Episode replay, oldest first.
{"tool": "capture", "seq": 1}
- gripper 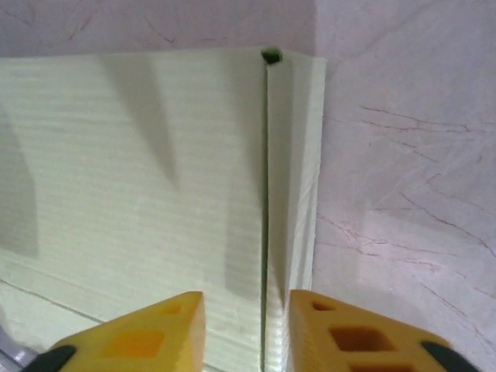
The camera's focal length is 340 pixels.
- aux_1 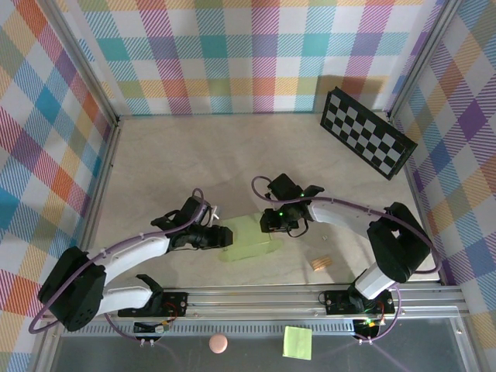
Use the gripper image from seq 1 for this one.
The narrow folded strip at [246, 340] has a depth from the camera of ten centimetres.
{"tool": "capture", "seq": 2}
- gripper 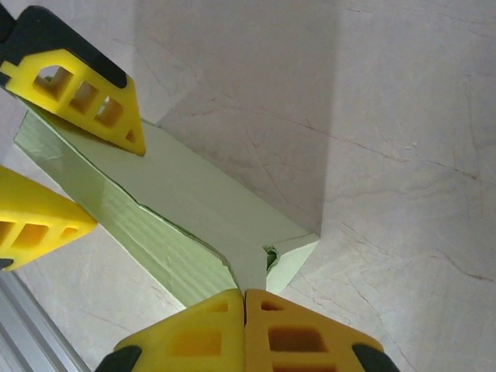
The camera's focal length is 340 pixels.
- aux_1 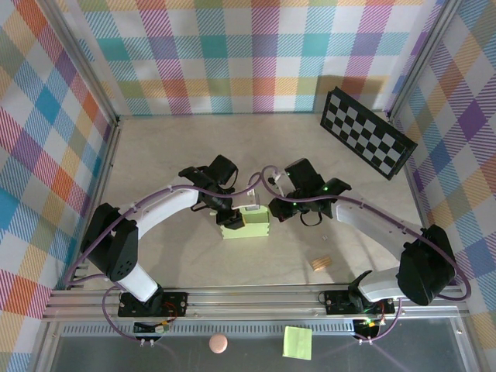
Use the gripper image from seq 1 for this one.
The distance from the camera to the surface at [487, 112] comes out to ten centimetres.
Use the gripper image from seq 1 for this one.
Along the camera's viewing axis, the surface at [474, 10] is nine centimetres out.
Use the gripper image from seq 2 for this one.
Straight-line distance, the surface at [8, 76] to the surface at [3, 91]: thirty centimetres.
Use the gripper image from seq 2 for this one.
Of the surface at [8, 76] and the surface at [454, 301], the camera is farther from the surface at [454, 301].
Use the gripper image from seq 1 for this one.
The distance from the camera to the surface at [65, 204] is twelve centimetres.
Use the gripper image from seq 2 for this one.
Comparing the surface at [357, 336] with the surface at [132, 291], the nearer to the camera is the surface at [357, 336].
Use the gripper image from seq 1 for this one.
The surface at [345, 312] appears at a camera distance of eight centimetres.
